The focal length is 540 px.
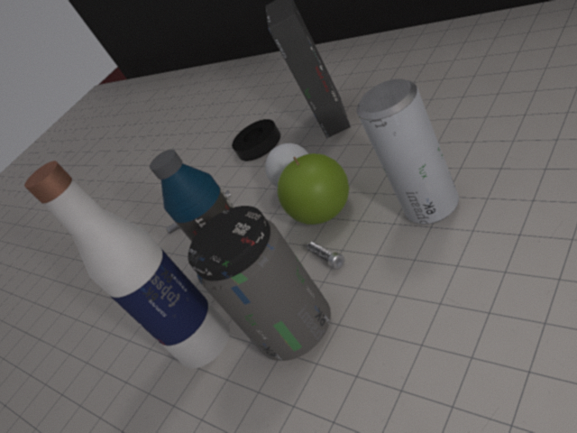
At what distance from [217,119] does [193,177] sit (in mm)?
400

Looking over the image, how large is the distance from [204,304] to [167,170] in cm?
13.3

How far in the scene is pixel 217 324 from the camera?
20.58 inches

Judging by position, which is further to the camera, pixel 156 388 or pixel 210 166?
pixel 210 166

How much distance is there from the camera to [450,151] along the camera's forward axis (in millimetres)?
578

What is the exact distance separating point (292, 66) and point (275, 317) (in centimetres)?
33.5

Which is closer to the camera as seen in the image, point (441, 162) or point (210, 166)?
point (441, 162)

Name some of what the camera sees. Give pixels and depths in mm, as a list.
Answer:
- jar (260, 282): 415 mm
- box (306, 66): 649 mm
- can (408, 151): 458 mm
- bottle (134, 271): 448 mm

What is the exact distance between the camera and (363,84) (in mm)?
769

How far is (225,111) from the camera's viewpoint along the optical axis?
92.7 cm

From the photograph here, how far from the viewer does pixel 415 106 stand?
17.35 inches

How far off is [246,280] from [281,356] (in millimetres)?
98

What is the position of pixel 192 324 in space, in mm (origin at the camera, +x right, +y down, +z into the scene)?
(-88, 98, 496)

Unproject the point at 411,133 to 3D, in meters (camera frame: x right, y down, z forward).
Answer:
(0.101, -0.069, 0.448)

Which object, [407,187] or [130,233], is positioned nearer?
[130,233]

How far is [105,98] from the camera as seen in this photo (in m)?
1.322

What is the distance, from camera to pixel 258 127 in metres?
0.784

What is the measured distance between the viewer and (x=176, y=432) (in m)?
0.480
